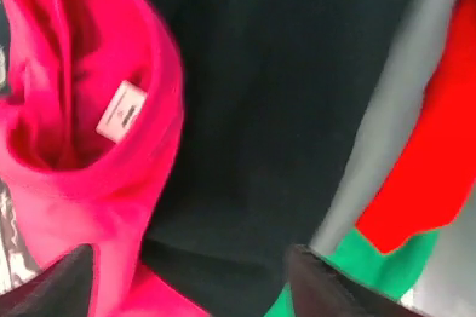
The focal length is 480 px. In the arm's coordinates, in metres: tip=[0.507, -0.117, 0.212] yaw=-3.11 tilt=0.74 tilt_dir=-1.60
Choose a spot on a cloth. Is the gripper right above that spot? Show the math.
Cloth: at (81, 142)
Spot straight below the gripper: (182, 211)
Error right in the image ≈ -0.050 m
Error up in the image ≈ 0.034 m
Image right, in the arm's axes = (cos(yaw), sin(yaw)) = (cos(-3.11), sin(-3.11)) = (-1.000, -0.032)
Image up, in the arm's axes = (-sin(yaw), cos(yaw)) = (0.032, -1.000)
Move = error right × image right + error up × image up = -0.050 × (-1.000, -0.032) + 0.034 × (0.032, -1.000) = (0.051, -0.032) m
New position = tip + move = (0.507, -0.117) + (0.051, -0.032) = (0.558, -0.149) m
Length of the move = √(0.051² + (-0.032)²) = 0.060 m
Lined up (within 0.02 m)? 0.060 ≥ 0.02, so no
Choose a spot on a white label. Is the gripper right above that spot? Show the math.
White label: at (124, 108)
Spot straight below the gripper: (182, 211)
Error right in the image ≈ -0.026 m
Error up in the image ≈ 0.049 m
Image right, in the arm's axes = (cos(yaw), sin(yaw)) = (cos(-3.11), sin(-3.11)) = (-1.000, -0.032)
Image up, in the arm's axes = (-sin(yaw), cos(yaw)) = (0.032, -1.000)
Move = error right × image right + error up × image up = -0.026 × (-1.000, -0.032) + 0.049 × (0.032, -1.000) = (0.028, -0.048) m
New position = tip + move = (0.507, -0.117) + (0.028, -0.048) = (0.535, -0.165) m
Length of the move = √(0.028² + (-0.048)²) = 0.056 m
Lined up (within 0.02 m)? 0.056 ≥ 0.02, so no
